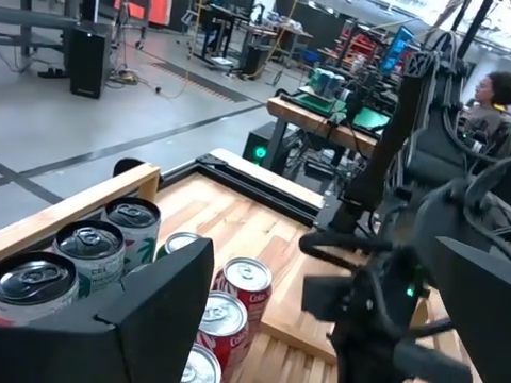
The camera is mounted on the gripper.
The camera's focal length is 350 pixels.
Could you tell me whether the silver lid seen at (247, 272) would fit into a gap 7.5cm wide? Yes.
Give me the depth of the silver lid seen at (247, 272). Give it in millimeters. 393mm.
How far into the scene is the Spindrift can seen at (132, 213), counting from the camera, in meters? 0.360m.
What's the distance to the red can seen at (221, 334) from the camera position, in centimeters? 30.9cm.
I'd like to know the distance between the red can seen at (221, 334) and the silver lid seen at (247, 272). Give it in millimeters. 92mm.
